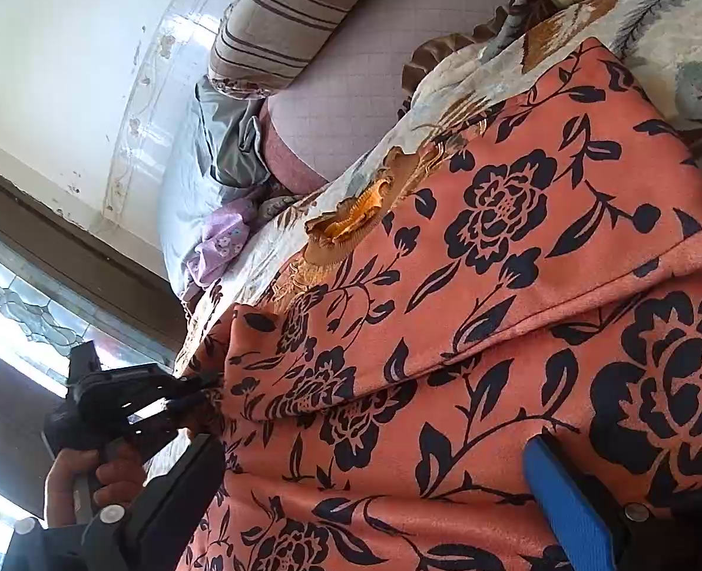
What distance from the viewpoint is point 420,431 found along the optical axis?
0.467 ft

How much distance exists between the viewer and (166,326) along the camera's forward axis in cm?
123.2

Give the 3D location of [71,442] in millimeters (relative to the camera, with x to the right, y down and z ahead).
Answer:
(-222, 112, 200)

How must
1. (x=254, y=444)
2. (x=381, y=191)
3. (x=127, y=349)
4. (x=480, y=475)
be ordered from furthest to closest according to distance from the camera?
(x=127, y=349), (x=381, y=191), (x=254, y=444), (x=480, y=475)

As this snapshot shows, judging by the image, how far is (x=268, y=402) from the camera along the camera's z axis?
254mm

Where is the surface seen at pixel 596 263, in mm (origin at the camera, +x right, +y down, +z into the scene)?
(88, -10, 109)

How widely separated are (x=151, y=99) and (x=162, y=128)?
104 millimetres

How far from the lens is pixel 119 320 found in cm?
112.7

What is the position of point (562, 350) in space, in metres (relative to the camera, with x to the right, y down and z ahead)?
(0.074, 0.021, 0.109)

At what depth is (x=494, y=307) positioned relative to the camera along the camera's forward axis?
139 millimetres

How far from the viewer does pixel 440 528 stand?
0.10 m

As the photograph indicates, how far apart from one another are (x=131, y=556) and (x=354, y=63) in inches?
22.16

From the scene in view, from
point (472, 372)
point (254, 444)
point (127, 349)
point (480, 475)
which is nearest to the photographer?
point (480, 475)

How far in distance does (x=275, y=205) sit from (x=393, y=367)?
53.8cm

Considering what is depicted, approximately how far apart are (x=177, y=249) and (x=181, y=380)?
2.291 ft

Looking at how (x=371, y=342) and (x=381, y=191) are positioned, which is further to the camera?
(x=381, y=191)

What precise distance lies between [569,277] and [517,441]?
0.206 ft

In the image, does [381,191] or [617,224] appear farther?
[381,191]

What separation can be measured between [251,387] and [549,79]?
31.8cm

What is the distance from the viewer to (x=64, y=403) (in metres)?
0.21

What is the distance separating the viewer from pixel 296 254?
1.328 feet

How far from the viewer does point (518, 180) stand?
0.558ft

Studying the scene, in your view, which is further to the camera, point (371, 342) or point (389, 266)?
point (389, 266)
